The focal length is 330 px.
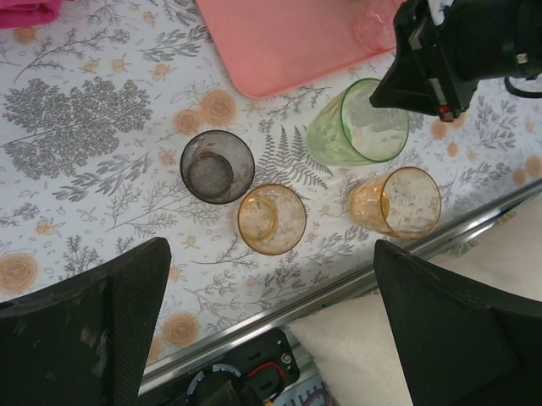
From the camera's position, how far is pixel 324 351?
12.31 inches

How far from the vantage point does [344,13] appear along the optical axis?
1.499ft

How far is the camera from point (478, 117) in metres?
0.522

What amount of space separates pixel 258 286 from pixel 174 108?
23.7 cm

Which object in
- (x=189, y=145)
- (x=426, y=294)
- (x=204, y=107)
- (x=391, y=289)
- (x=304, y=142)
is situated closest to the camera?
(x=426, y=294)

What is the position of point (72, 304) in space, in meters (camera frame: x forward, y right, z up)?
(0.073, -0.043, -0.022)

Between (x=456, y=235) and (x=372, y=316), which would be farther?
(x=456, y=235)

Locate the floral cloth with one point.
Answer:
(77, 118)

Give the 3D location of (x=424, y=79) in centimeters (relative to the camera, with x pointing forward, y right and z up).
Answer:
(26.0, 12.4, 9.8)

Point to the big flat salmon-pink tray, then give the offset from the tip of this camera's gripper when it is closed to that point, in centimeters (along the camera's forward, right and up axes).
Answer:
[287,41], offset (28.2, 2.5, 23.0)

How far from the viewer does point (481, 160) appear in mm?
520

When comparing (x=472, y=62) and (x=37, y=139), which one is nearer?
(x=472, y=62)

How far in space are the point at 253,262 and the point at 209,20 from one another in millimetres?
301

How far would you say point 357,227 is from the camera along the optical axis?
1.485 ft

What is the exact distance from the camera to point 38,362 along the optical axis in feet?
0.201

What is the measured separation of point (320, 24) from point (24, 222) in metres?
0.430

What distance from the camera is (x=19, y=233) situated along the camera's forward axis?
0.340m

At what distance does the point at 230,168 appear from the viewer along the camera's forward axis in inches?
15.82

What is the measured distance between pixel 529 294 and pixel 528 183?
10.88 inches

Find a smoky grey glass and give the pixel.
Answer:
(217, 166)
